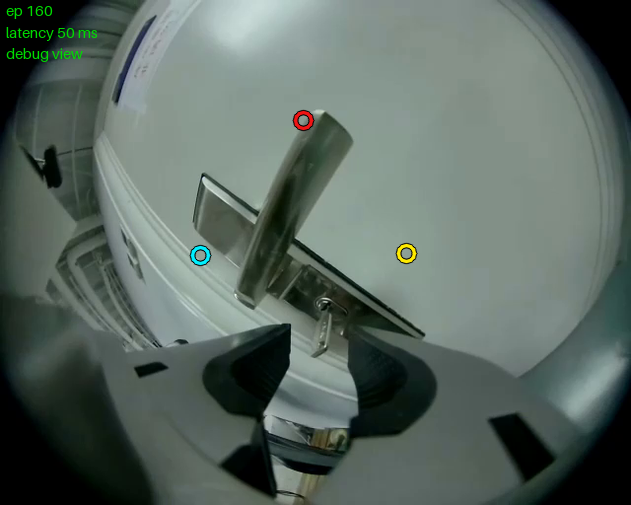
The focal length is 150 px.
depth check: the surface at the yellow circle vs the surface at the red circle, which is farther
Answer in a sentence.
That's the surface at the yellow circle.
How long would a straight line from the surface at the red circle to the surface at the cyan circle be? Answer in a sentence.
They're about 220 mm apart.
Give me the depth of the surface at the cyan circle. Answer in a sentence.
The camera is 191 mm from the surface at the cyan circle.
